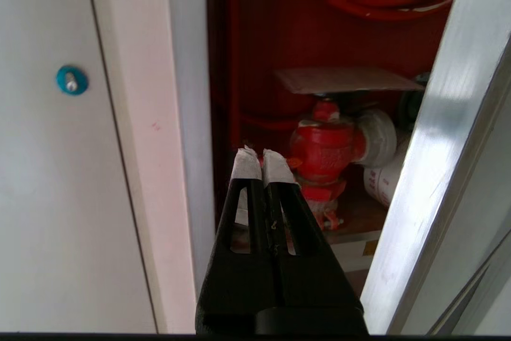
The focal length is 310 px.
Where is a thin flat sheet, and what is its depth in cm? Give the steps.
Position in the image: (346, 79)
Edges: (282, 82), (404, 77)
Span in pixels = √((404 - 282)² + (82 - 77)²) = 122 px
Physical span ≈ 19.8 cm
Depth = focal length × physical span / span in pixels = 310 × 19.8 / 122 = 50.3 cm
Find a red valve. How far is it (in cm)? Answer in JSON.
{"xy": [322, 146], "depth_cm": 49.7}
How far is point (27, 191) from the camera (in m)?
0.603
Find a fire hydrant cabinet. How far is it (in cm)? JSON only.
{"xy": [261, 57], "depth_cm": 52.3}
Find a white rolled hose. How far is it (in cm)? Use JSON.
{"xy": [383, 178], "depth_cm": 55.8}
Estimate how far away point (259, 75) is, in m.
0.537
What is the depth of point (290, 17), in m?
0.500
